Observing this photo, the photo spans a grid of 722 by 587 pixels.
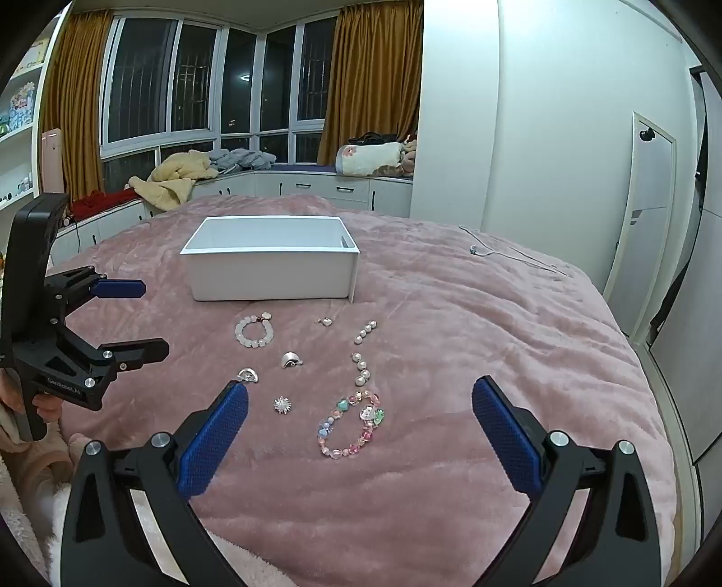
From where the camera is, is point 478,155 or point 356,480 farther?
point 478,155

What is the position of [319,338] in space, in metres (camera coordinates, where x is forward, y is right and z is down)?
(0.393, -0.059, 0.055)

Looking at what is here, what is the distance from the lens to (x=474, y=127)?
3.471 ft

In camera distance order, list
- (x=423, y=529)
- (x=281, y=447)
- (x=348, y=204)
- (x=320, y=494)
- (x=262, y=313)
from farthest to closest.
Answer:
(x=348, y=204), (x=262, y=313), (x=281, y=447), (x=320, y=494), (x=423, y=529)

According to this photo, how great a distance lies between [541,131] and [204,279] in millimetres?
1483

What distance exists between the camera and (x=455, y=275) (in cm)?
56.2

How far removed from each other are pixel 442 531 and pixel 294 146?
9.750 ft

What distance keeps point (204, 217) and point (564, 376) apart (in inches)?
44.36

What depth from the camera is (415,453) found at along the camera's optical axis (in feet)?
0.782

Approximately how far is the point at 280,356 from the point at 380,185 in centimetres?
160.1

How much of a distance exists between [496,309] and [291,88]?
9.362 feet

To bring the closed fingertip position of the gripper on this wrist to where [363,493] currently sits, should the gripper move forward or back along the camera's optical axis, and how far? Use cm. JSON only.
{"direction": "forward", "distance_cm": 7.5}

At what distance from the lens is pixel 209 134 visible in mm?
2037

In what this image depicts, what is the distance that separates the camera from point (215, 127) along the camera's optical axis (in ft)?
6.773

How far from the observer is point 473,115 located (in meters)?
1.029

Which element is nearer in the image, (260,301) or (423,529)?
(423,529)

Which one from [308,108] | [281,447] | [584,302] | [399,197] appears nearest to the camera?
[281,447]

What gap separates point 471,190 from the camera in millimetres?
1222

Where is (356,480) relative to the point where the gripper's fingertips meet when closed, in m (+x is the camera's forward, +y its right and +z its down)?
(0.088, -0.005, 0.130)

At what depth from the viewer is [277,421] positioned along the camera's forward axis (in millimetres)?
271

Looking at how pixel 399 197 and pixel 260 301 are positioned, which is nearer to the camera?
pixel 260 301

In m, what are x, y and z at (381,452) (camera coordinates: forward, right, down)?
(0.244, 0.021, 0.151)

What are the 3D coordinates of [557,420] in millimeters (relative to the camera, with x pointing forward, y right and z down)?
(237, 225, 138)

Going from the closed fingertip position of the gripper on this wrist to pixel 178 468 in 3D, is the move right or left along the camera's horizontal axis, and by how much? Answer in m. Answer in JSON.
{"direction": "left", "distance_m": 0.052}

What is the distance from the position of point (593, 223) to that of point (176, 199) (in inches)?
96.55

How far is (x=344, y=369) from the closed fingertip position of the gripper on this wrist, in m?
0.221

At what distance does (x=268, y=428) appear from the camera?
0.861 feet
